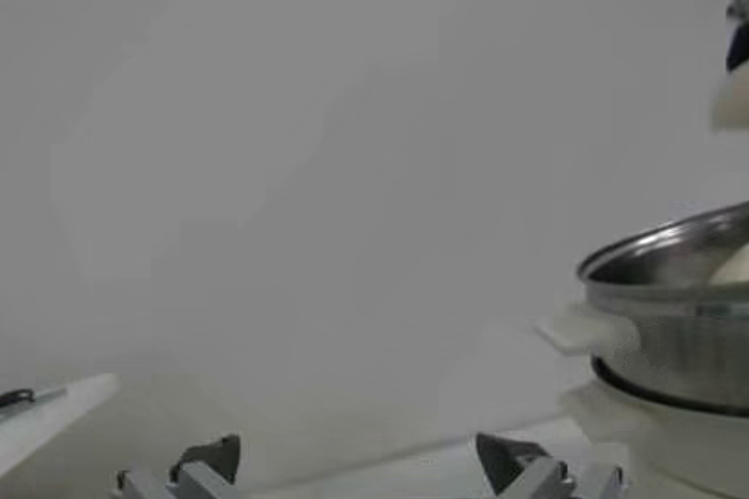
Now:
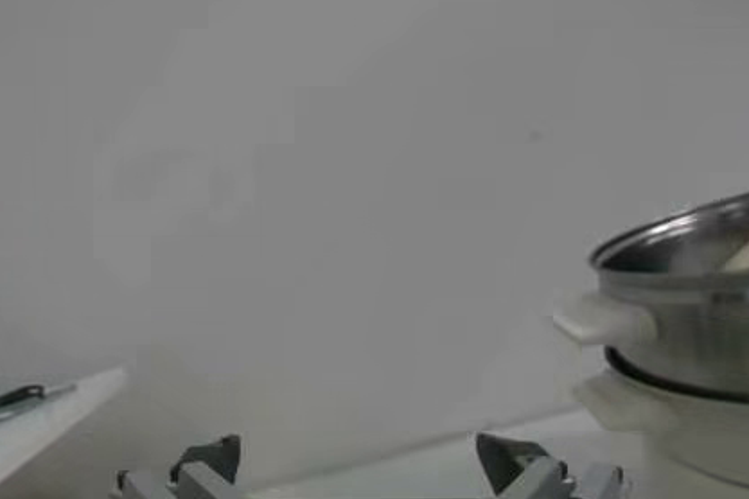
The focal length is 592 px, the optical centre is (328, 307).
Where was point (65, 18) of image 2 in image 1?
[60, 23]
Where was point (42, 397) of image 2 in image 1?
[32, 401]
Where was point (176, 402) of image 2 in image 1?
[167, 407]
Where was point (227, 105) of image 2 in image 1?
[221, 111]
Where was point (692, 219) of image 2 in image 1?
[679, 231]
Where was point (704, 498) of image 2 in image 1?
out of view
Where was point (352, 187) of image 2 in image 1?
[345, 194]
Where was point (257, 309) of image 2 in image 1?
[249, 315]
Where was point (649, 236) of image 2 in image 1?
[636, 247]
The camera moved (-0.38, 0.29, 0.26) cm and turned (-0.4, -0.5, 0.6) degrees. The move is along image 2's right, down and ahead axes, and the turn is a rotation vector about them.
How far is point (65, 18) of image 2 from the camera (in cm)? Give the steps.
Same point in image 1: (60, 23)
Lens distortion: small
Corrected for the turn = (60, 23) rotated by (0.4, 0.5, -0.6) degrees = (62, 22)
Shift in y = 22 − 18 = 4 px, too small to triangulate
Depth by eye ≈ 67.2 cm
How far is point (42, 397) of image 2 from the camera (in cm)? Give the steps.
Same point in image 1: (32, 401)
Lens distortion: small
Corrected for the turn = (32, 401) rotated by (0.4, 0.5, -0.6) degrees = (40, 399)
Shift in x = 40 − 42 = -2 px, too small to triangulate
Depth by eye ≈ 60.4 cm
